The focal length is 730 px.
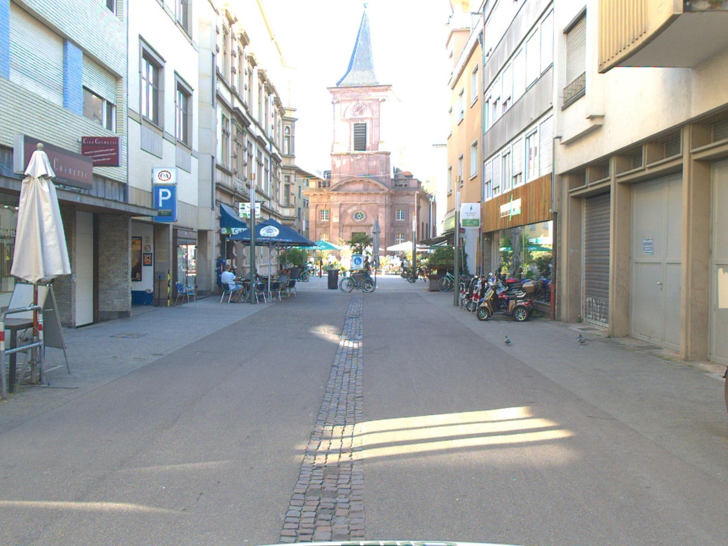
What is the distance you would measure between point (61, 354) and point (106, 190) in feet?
23.2

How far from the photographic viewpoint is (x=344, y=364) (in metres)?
11.9

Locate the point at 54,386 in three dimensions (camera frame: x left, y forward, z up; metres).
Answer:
(3.75, 8.91, -1.31)

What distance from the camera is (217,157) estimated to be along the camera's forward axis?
3130 centimetres

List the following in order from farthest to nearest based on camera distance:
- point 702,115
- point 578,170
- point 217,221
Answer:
1. point 217,221
2. point 578,170
3. point 702,115

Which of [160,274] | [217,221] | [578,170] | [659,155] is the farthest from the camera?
[217,221]

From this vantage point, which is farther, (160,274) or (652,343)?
(160,274)

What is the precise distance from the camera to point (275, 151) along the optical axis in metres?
51.8

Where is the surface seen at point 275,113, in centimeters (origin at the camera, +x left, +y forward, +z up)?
(617, 5111, 1055)

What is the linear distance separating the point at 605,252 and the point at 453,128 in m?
25.8

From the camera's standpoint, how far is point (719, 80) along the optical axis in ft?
35.1

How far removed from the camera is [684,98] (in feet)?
39.0

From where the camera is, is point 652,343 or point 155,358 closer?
point 155,358

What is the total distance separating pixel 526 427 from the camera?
706 centimetres

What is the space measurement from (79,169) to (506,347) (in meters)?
8.66

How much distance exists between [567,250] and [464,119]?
1989 cm

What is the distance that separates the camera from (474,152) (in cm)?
3534

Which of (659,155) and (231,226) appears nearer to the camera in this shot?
(659,155)

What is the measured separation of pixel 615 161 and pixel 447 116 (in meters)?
30.2

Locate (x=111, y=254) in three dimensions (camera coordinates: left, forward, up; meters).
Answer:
(6.53, 18.95, 0.45)

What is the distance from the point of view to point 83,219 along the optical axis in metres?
18.1

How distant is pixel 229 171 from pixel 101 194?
55.2 ft

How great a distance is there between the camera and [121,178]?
729 inches
